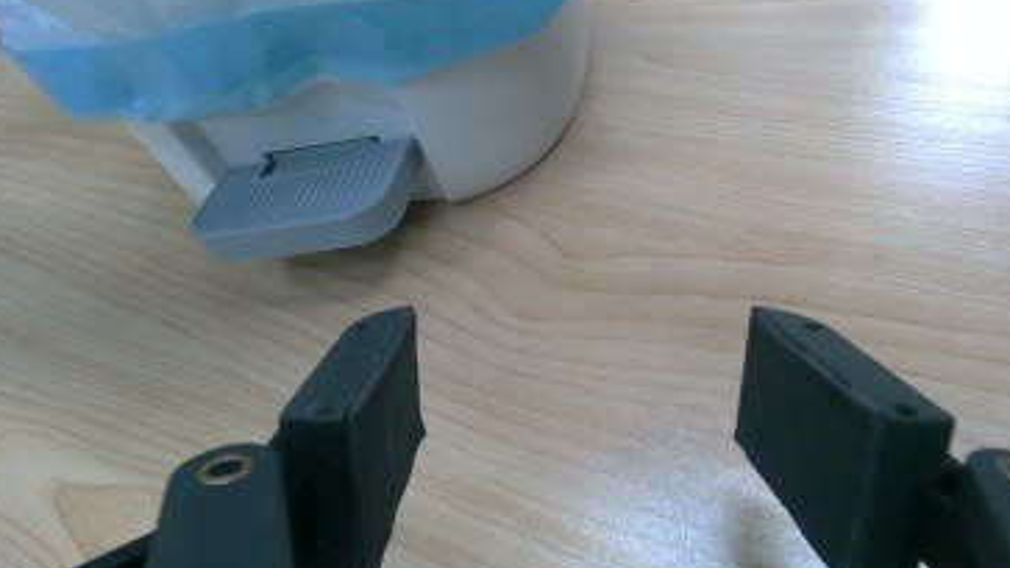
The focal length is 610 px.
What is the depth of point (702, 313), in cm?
15.7
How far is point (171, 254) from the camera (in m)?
0.227
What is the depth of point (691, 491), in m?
0.129
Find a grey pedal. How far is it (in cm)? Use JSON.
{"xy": [307, 196], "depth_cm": 17.6}
